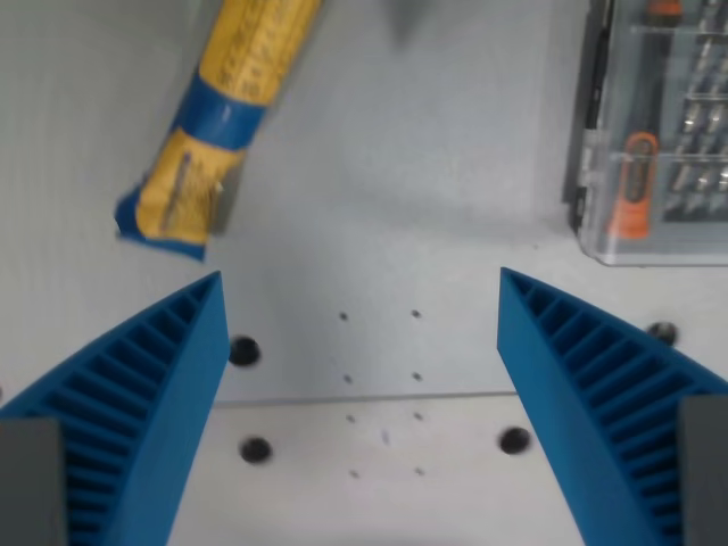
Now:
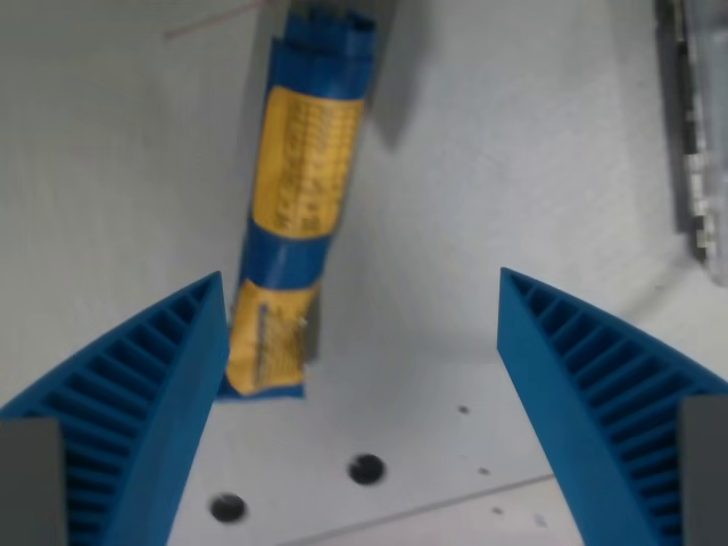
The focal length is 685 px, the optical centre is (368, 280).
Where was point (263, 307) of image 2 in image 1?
[186, 156]
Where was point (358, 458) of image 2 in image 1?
[239, 340]
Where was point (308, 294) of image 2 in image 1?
[232, 158]
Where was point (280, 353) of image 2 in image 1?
[192, 206]
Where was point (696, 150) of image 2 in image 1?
[594, 126]
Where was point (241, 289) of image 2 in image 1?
[172, 134]
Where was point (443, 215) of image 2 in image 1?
[370, 128]
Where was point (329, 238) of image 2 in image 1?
[264, 110]
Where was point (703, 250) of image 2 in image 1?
[580, 219]
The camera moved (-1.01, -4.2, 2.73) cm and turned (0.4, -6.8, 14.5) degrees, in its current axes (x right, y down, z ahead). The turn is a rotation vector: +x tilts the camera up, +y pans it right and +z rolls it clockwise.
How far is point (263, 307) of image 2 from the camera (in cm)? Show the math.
In image 1: (186, 156)
Lens distortion: small
Without the rotation = (186, 156) rotated by (-0.4, 6.8, -14.5) degrees = (246, 202)
Shift in y = 202 - 307 = -105 px
Pixels from centre = 202 - 280 = -78 px
Depth = (focal length * move down - pixels from centre * move ahead) / shift = (685 * (-4.2) - (-78) * 2.73) / (-105) = (-2877 - (-212.94)) / (-105) = -2664.06 / (-105) = 25.4 cm
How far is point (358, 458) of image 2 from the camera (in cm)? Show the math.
In image 1: (239, 340)
Lens distortion: small
Without the rotation = (239, 340) rotated by (-0.4, 6.8, -14.5) degrees = (340, 364)
Shift in y = 364 - 458 = -94 px
Pixels from centre = 364 - 280 = 84 px
Depth = (focal length * move down - pixels from centre * move ahead) / shift = (685 * (-4.2) - 84 * 2.73) / (-94) = (-2877 - 229.32) / (-94) = -3106.32 / (-94) = 33.0 cm
